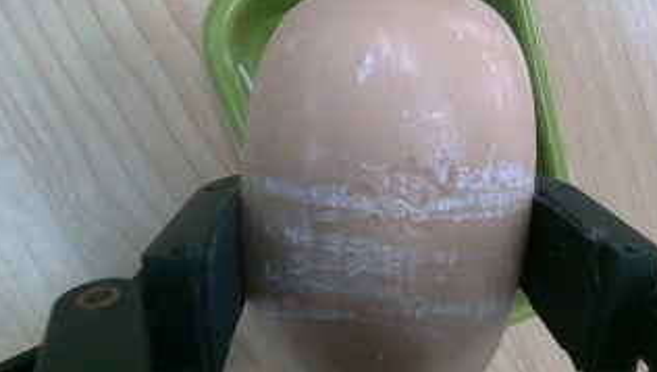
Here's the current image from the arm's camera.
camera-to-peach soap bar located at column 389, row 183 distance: 7.1 centimetres
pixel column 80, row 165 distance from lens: 15.7 centimetres
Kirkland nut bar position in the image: Can't see any Kirkland nut bar
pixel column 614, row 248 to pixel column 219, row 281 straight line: 6.1 centimetres
